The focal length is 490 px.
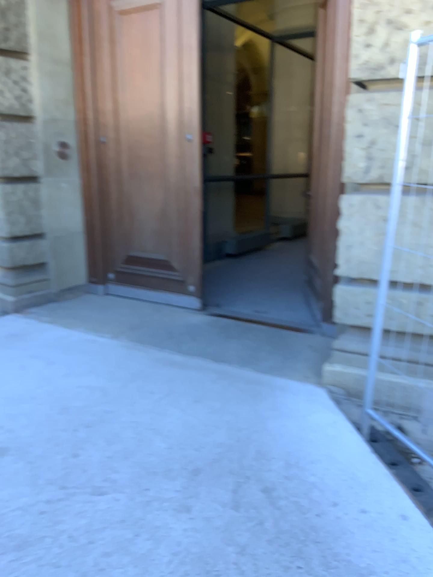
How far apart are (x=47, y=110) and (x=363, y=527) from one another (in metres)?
4.04

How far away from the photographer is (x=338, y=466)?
7.15 ft

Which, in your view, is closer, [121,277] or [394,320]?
[394,320]

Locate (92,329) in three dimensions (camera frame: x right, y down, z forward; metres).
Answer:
(-0.99, 0.33, 3.85)

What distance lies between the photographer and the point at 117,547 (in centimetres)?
177

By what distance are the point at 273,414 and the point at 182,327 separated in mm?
1453

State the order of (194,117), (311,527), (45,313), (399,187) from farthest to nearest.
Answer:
1. (45,313)
2. (194,117)
3. (399,187)
4. (311,527)

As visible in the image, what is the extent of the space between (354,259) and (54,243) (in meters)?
2.98

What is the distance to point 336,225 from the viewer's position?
9.36 feet

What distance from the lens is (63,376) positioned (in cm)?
306

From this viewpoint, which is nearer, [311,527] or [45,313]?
[311,527]

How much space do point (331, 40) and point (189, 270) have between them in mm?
2075

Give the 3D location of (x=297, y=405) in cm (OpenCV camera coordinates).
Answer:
(44, 65, 266)

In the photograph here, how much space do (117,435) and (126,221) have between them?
250cm

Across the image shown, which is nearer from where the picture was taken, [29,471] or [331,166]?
[29,471]

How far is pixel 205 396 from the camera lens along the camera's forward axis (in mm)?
2789

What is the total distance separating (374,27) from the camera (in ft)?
7.76

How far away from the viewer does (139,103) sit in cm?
416

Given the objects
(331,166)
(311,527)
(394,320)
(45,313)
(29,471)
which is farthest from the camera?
(45,313)

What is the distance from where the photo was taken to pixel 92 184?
460 cm

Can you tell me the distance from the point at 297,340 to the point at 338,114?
1.58 meters

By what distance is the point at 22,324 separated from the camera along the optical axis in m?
3.97

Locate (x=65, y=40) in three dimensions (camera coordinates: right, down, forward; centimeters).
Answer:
(-135, -218, 430)
